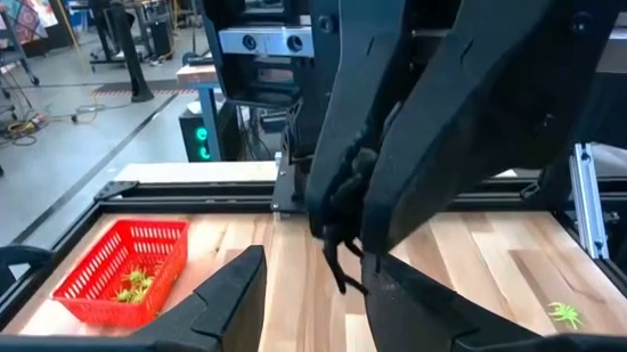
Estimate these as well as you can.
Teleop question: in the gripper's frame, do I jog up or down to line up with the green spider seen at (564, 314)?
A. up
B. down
B
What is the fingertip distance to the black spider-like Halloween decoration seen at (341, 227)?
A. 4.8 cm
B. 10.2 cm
A
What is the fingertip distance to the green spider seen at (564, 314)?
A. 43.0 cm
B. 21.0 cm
A
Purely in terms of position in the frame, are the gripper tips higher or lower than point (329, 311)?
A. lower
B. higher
B
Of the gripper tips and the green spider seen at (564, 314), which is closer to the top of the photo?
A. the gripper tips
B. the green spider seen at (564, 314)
A
